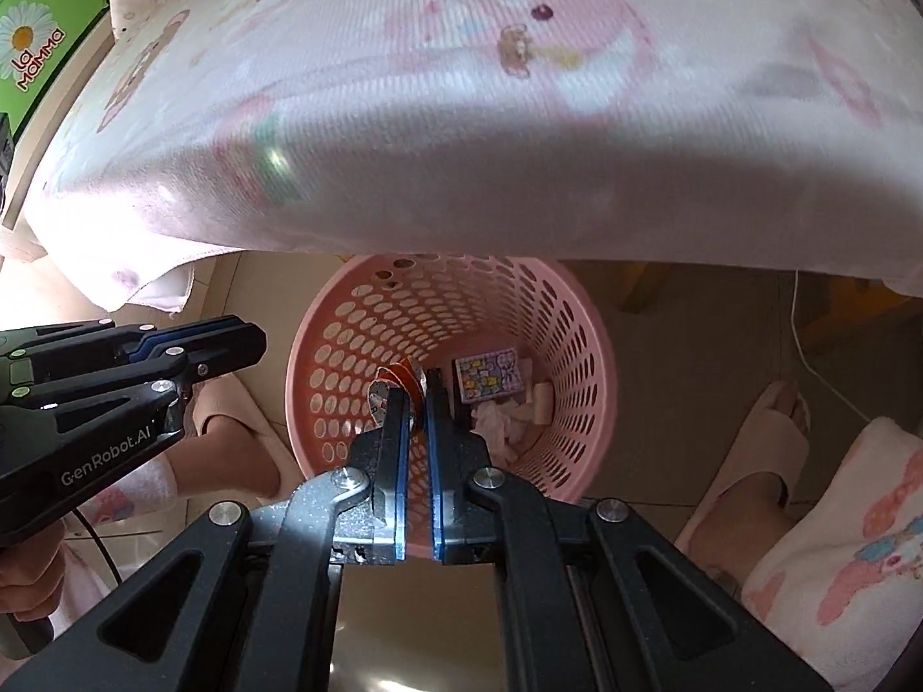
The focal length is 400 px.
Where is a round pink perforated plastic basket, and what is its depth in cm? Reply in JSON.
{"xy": [385, 308], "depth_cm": 37.2}
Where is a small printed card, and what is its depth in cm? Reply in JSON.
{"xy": [486, 375], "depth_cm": 44.2}
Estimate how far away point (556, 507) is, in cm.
7.2
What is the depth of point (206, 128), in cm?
9.2
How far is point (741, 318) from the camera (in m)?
0.373
